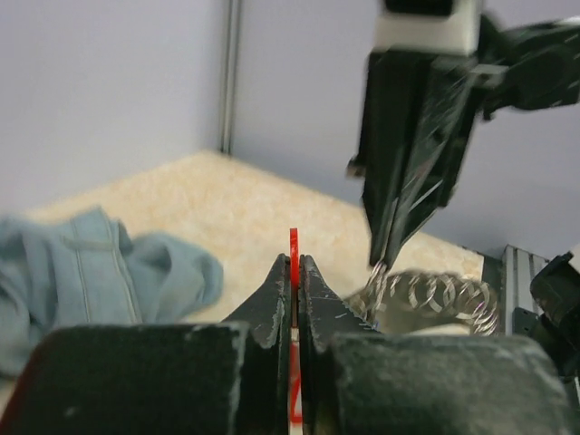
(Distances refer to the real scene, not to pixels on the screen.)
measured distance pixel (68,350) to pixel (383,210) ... 182 mm
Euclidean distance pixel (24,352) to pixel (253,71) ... 734 mm
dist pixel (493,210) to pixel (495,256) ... 105 mm
